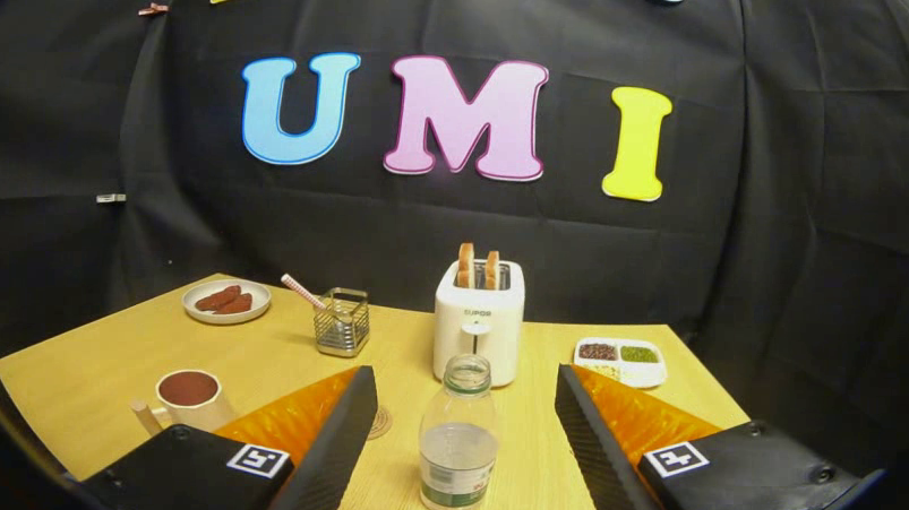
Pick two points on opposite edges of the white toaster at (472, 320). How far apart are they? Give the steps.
True size ≈ 11.7 cm
Edges: (434, 317), (522, 325)
Size in pixels = √((522 - 434)² + (325 - 317)²) = 88 px
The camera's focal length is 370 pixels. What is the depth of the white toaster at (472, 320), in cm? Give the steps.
Distance = focal length × true size / size in pixels = 370 × 11.7 / 88 = 49.2 cm
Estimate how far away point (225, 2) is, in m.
0.749
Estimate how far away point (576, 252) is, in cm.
81.1
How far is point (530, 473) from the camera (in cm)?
30.8
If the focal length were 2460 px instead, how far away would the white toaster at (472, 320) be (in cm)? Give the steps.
Distance = focal length × true size / size in pixels = 2460 × 11.7 / 88 = 327.1 cm
